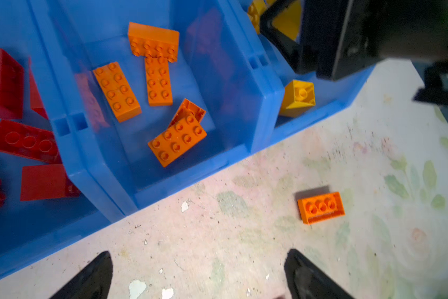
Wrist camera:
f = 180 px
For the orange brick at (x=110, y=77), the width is 1.2 inches.
